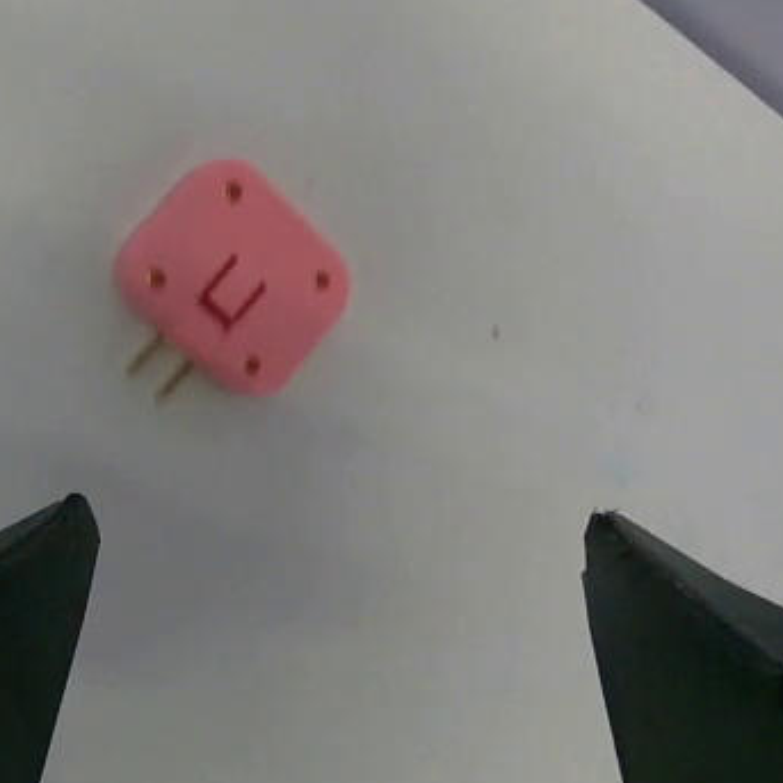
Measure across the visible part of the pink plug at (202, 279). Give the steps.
Real size ≈ 6.5 cm
Opposite edges: (142, 224), (296, 366)
Size in the image = sqrt((296 - 142)^2 + (366 - 224)^2) = 209 px
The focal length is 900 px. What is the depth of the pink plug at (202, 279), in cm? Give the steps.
Distance = focal length * real size / size in the image = 900 * 6.5 / 209 = 28.0 cm
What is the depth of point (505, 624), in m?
0.363
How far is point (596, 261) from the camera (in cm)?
35.5
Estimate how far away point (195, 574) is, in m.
0.299
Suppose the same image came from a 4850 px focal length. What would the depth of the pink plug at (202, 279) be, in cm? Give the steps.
Distance = focal length * real size / size in the image = 4850 * 6.5 / 209 = 150.8 cm
